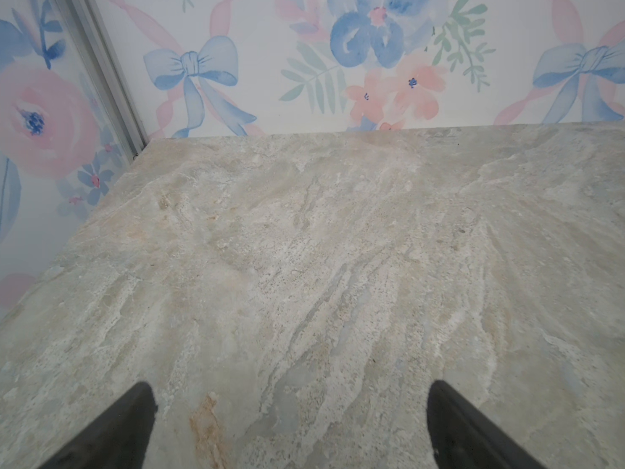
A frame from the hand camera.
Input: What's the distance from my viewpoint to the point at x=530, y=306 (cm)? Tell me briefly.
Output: The point at x=530, y=306 is at a depth of 22.6 centimeters.
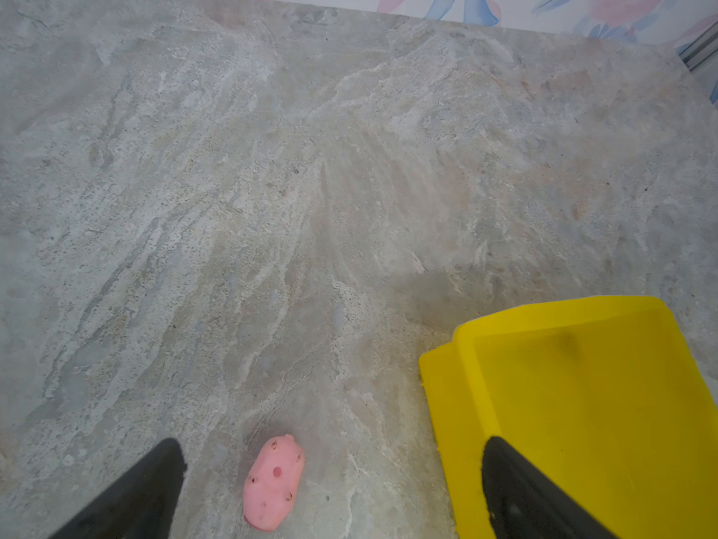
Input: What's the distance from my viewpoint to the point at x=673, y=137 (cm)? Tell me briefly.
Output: The point at x=673, y=137 is at a depth of 46.4 centimeters.
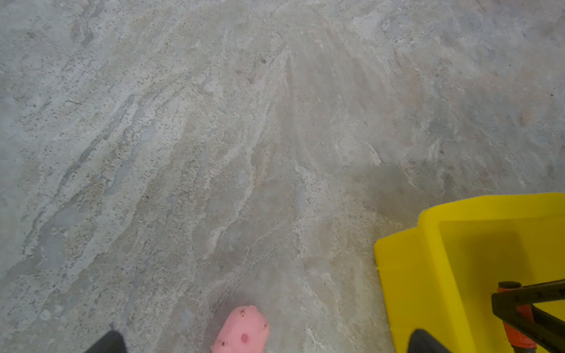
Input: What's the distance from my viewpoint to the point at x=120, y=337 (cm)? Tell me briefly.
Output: The point at x=120, y=337 is at a depth of 8.8 centimeters.
